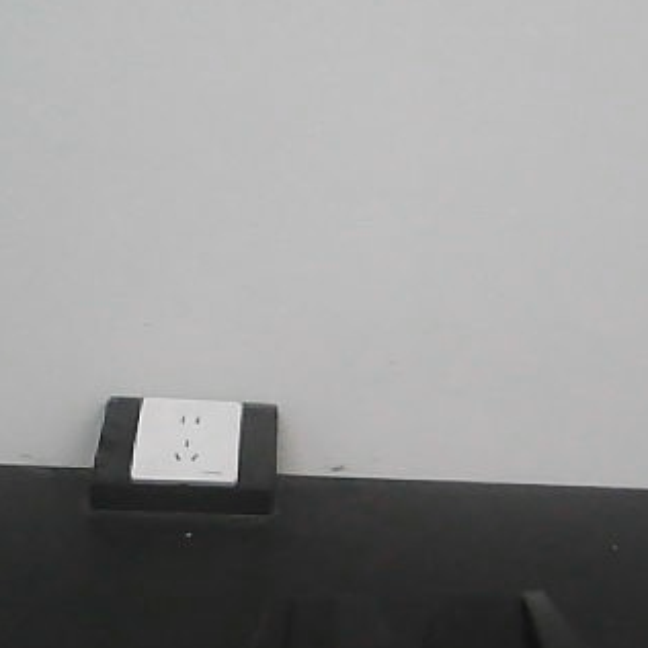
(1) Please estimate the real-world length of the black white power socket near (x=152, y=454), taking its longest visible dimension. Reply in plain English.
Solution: It measures roughly 144mm.
